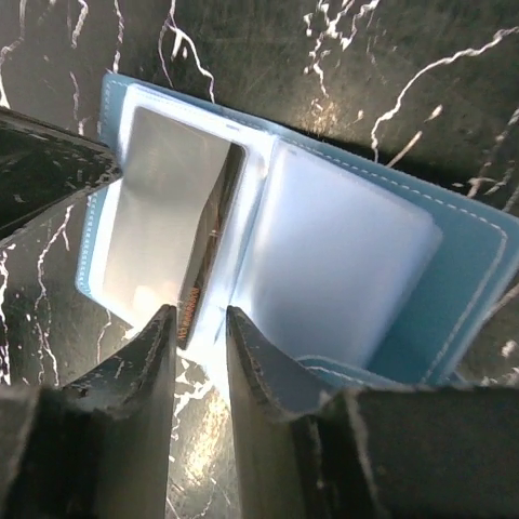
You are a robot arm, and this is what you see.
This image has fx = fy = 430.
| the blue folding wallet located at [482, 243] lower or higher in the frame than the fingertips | higher |
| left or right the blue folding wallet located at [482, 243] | right |
